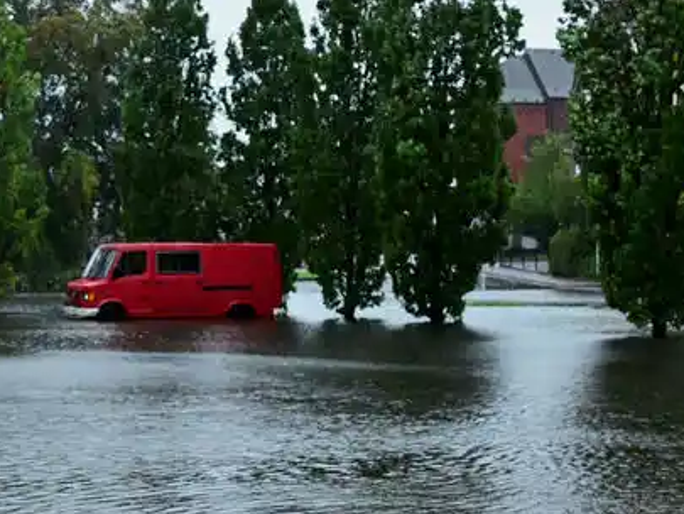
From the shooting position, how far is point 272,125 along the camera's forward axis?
45.5 m

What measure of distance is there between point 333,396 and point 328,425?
330 centimetres

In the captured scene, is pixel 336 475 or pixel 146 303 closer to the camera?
pixel 336 475

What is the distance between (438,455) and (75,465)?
2.98 m

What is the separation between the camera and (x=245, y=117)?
45622 millimetres

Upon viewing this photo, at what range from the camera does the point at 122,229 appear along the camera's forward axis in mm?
47381

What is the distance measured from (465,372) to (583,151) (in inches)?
488

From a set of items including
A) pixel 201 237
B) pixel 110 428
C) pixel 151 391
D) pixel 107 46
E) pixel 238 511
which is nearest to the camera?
pixel 238 511

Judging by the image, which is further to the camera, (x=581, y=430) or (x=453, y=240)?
(x=453, y=240)

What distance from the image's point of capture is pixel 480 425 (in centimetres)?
1673

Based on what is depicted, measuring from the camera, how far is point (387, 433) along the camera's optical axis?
15931mm

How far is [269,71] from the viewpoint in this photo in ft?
150

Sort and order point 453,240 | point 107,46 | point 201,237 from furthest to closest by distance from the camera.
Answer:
point 107,46, point 201,237, point 453,240

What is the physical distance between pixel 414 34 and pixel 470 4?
1.72 m

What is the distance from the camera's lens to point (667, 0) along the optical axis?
3453 centimetres

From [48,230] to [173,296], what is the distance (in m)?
18.7

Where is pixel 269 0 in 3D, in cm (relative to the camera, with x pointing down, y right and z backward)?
(-672, -191, -4589)

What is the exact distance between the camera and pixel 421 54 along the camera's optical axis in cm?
3924

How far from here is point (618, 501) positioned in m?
11.7

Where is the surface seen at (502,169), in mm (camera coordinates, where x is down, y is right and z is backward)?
(-1955, 3600, -39555)

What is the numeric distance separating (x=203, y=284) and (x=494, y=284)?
33.7 m

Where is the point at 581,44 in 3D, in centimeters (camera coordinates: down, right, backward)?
(-417, 471, -3477)

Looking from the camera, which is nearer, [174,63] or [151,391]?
[151,391]
